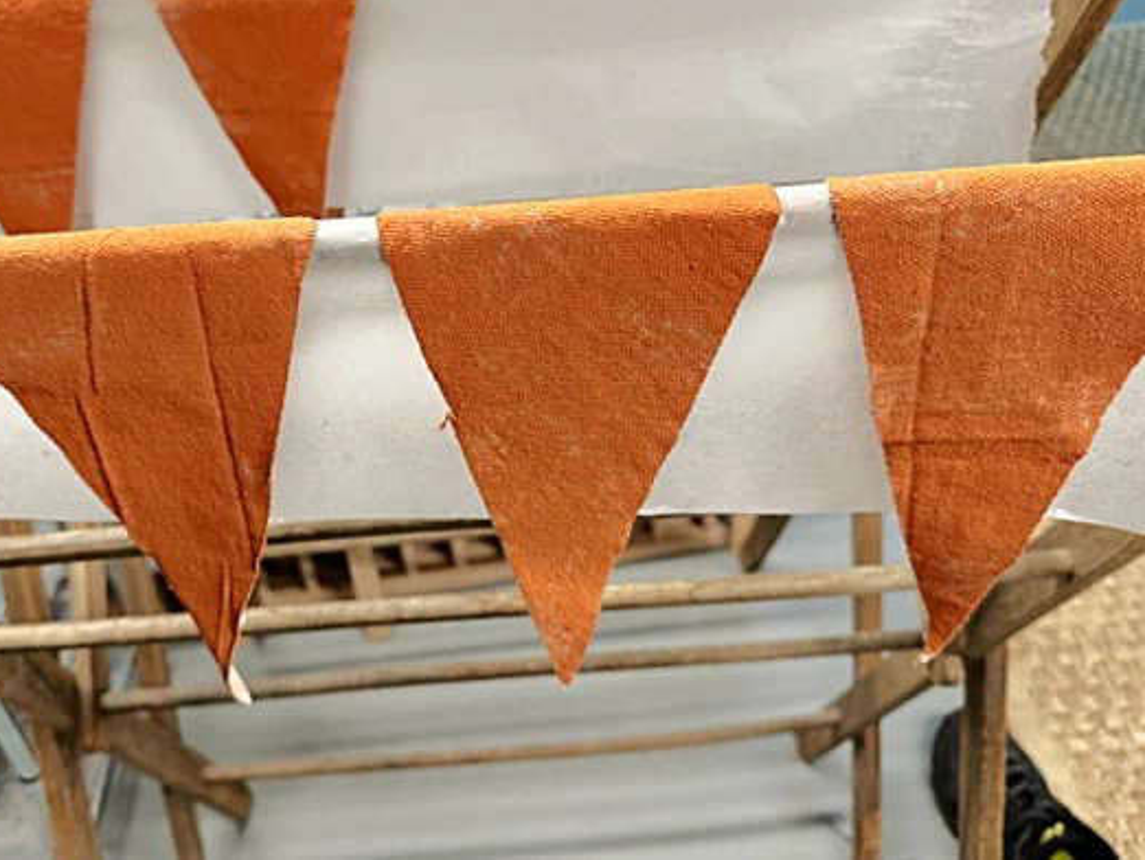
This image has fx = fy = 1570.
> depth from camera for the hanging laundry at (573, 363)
51.9 cm
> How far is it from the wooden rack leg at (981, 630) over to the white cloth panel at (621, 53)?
31.5 cm
